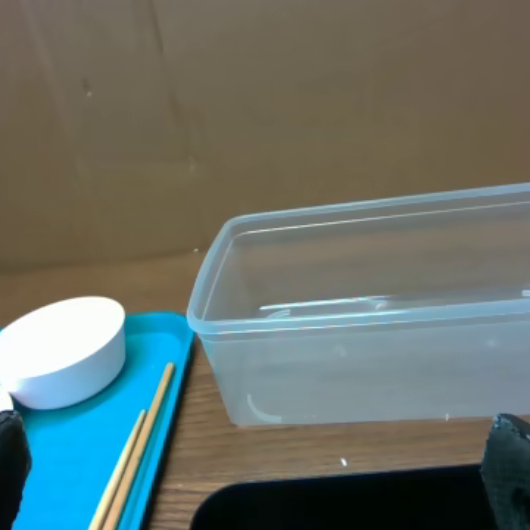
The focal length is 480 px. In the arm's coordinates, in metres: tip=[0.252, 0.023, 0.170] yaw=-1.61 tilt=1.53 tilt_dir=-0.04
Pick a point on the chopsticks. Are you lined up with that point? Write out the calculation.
Chopsticks: pixel (142, 443)
Spot straight below the gripper: below the picture
Offset right in the picture ≈ -0.110 m
Offset up in the picture ≈ 0.175 m
Picture right, in the arm's axes = (cos(yaw), sin(yaw)) = (cos(-1.61), sin(-1.61)) = (-0.039, -0.999)
Picture up, in the arm's axes = (-sin(yaw), cos(yaw)) = (0.999, -0.039)
Move = offset right * picture right + offset up * picture up = -0.110 * (-0.039, -0.999) + 0.175 * (0.999, -0.039) = (0.179, 0.103) m
New position = tip + move = (0.252, 0.023) + (0.179, 0.103) = (0.431, 0.126) m
Length of the move = sqrt(0.179^2 + 0.103^2) = 0.207 m
Lined up (within 0.02 m)? 0.207 >= 0.02, so no
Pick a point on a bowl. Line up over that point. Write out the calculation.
Bowl: pixel (59, 351)
Spot straight below the gripper: below the picture
Offset right in the picture ≈ -0.184 m
Offset up in the picture ≈ 0.246 m
Picture right, in the arm's axes = (cos(yaw), sin(yaw)) = (cos(-1.61), sin(-1.61)) = (-0.039, -0.999)
Picture up, in the arm's axes = (-sin(yaw), cos(yaw)) = (0.999, -0.039)
Move = offset right * picture right + offset up * picture up = -0.184 * (-0.039, -0.999) + 0.246 * (0.999, -0.039) = (0.253, 0.174) m
New position = tip + move = (0.252, 0.023) + (0.253, 0.174) = (0.505, 0.197) m
Length of the move = sqrt(0.253^2 + 0.174^2) = 0.307 m
Lined up to begin with (within 0.02 m)? 0.307 >= 0.02, so no
